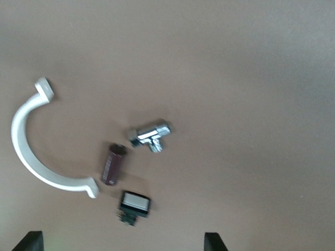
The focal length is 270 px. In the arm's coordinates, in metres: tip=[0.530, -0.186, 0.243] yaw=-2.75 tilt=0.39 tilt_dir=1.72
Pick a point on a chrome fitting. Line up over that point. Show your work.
Chrome fitting: at (150, 134)
Going straight down, the gripper lands at: (150, 108)
Gap right in the image ≈ 0.002 m
Gap up in the image ≈ -0.032 m
Image right, in the arm's axes = (cos(yaw), sin(yaw)) = (cos(-2.75), sin(-2.75)) = (-0.924, -0.382)
Image up, in the arm's axes = (-sin(yaw), cos(yaw)) = (0.382, -0.924)
Move = gap right * image right + gap up * image up = 0.002 * (-0.924, -0.382) + (-0.032) * (0.382, -0.924) = (-0.014, 0.029) m
Target = tip + move = (0.530, -0.186) + (-0.014, 0.029) = (0.516, -0.157) m
Length of the move = sqrt((-0.014)^2 + 0.029^2) = 0.032 m
Lined up already (within 0.02 m)? 0.032 >= 0.02, so no
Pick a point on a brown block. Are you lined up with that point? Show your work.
Brown block: at (113, 164)
Going straight down, the gripper lands at: (150, 108)
Gap right in the image ≈ -0.055 m
Gap up in the image ≈ -0.082 m
Image right, in the arm's axes = (cos(yaw), sin(yaw)) = (cos(-2.75), sin(-2.75)) = (-0.924, -0.382)
Image up, in the arm's axes = (-sin(yaw), cos(yaw)) = (0.382, -0.924)
Move = gap right * image right + gap up * image up = -0.055 * (-0.924, -0.382) + (-0.082) * (0.382, -0.924) = (0.019, 0.097) m
Target = tip + move = (0.530, -0.186) + (0.019, 0.097) = (0.549, -0.089) m
Length of the move = sqrt(0.019^2 + 0.097^2) = 0.099 m
Lined up (within 0.02 m)? 0.099 >= 0.02, so no
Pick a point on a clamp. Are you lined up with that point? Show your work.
Clamp: at (22, 143)
Going straight down, the gripper lands at: (150, 108)
Gap right in the image ≈ -0.200 m
Gap up in the image ≈ -0.056 m
Image right, in the arm's axes = (cos(yaw), sin(yaw)) = (cos(-2.75), sin(-2.75)) = (-0.924, -0.382)
Image up, in the arm's axes = (-sin(yaw), cos(yaw)) = (0.382, -0.924)
Move = gap right * image right + gap up * image up = -0.200 * (-0.924, -0.382) + (-0.056) * (0.382, -0.924) = (0.163, 0.128) m
Target = tip + move = (0.530, -0.186) + (0.163, 0.128) = (0.693, -0.058) m
Length of the move = sqrt(0.163^2 + 0.128^2) = 0.207 m
Lined up (within 0.02 m)? 0.207 >= 0.02, so no
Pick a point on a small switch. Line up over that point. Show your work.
Small switch: at (134, 205)
Going straight down, the gripper lands at: (150, 108)
Gap right in the image ≈ -0.024 m
Gap up in the image ≈ -0.158 m
Image right, in the arm's axes = (cos(yaw), sin(yaw)) = (cos(-2.75), sin(-2.75)) = (-0.924, -0.382)
Image up, in the arm's axes = (-sin(yaw), cos(yaw)) = (0.382, -0.924)
Move = gap right * image right + gap up * image up = -0.024 * (-0.924, -0.382) + (-0.158) * (0.382, -0.924) = (-0.038, 0.155) m
Target = tip + move = (0.530, -0.186) + (-0.038, 0.155) = (0.492, -0.031) m
Length of the move = sqrt((-0.038)^2 + 0.155^2) = 0.160 m
Lined up already (within 0.02 m)? 0.160 >= 0.02, so no
